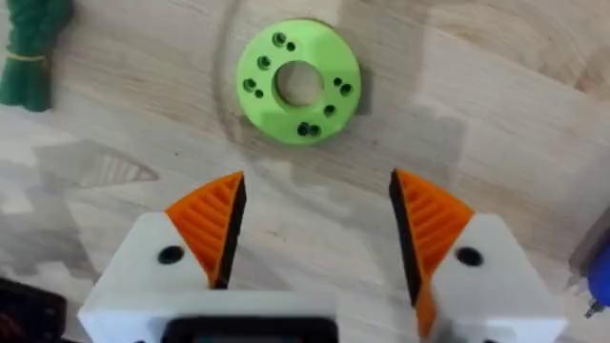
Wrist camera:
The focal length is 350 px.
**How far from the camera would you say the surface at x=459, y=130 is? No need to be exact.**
It's roughly 28 centimeters from the lens.

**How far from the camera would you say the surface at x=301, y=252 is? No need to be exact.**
It's roughly 33 centimeters from the lens.

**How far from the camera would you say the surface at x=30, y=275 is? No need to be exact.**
It's roughly 36 centimeters from the lens.

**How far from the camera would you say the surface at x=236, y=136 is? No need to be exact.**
It's roughly 28 centimeters from the lens.

